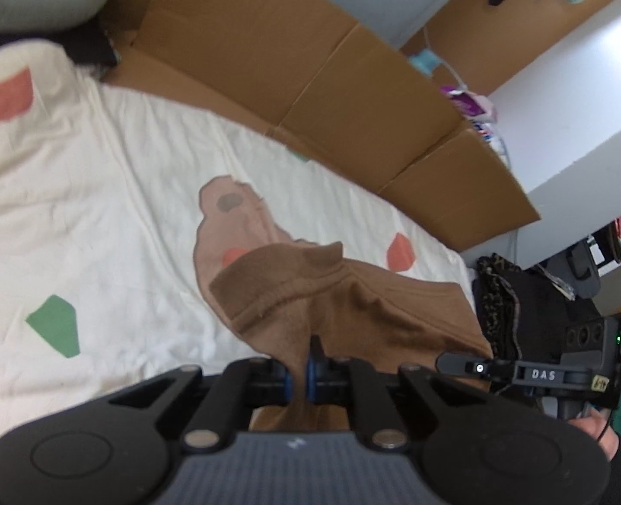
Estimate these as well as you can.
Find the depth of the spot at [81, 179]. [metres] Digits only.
0.243
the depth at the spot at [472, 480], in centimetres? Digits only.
4.3
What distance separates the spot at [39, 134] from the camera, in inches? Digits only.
8.7
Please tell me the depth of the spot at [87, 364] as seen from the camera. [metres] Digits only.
0.190
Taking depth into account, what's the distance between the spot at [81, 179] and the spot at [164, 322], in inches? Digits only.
6.5
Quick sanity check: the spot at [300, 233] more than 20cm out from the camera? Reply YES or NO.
YES
